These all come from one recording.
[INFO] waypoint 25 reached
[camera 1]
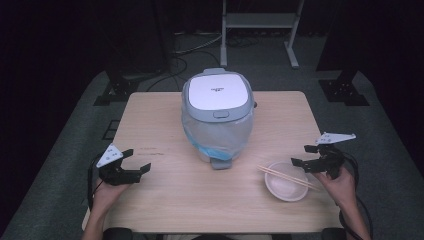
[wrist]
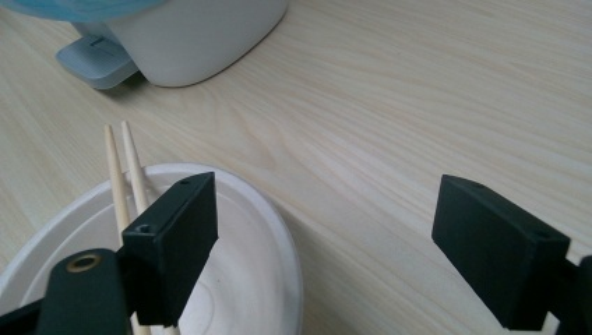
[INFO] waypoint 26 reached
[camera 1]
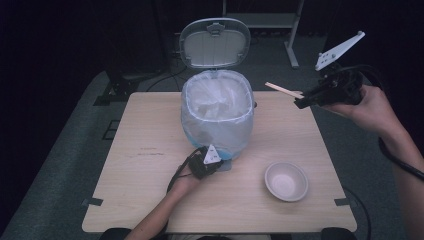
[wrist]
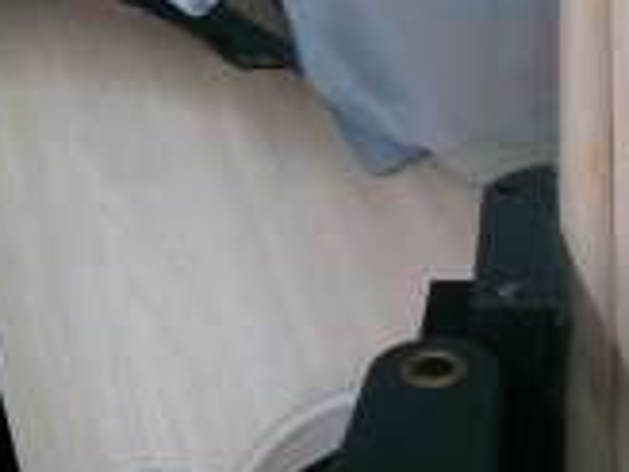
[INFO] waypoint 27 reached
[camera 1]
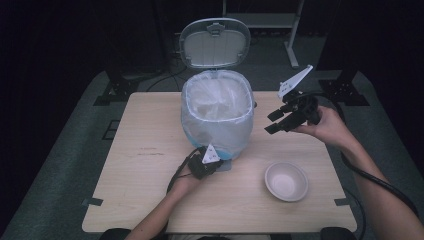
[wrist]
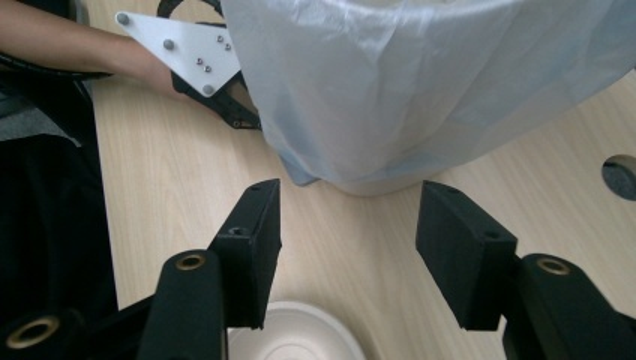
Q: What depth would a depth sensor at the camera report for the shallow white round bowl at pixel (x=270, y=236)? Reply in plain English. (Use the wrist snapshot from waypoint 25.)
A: I'd estimate 13.4 cm.
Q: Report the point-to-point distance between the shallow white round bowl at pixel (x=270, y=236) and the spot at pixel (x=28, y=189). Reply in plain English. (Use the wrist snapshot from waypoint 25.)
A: About 19.4 cm.
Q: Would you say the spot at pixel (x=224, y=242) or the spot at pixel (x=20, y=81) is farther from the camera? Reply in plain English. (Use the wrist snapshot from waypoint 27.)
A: the spot at pixel (x=20, y=81)
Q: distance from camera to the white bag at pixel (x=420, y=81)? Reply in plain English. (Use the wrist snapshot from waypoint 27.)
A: I'd say 11.9 cm.
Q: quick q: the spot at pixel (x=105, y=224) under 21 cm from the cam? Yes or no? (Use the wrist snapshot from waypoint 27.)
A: No.
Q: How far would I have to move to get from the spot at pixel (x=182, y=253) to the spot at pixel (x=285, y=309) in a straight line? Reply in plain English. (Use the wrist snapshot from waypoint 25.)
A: About 6.1 cm apart.
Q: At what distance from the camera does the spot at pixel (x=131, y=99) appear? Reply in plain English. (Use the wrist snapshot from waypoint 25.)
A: I'd say 25.3 cm.
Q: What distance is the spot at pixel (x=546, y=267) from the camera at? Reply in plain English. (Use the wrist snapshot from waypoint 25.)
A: Maybe 6.4 cm.
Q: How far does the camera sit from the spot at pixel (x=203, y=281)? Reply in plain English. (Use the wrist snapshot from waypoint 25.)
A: Approximately 16.6 cm.
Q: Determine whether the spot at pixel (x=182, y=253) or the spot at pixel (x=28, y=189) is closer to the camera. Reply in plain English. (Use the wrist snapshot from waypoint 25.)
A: The spot at pixel (x=182, y=253) is the nearer one.
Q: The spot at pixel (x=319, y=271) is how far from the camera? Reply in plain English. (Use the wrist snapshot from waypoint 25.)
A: It's about 16.5 cm away.
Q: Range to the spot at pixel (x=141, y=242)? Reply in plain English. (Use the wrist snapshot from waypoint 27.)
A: Estimated at 32.9 cm.
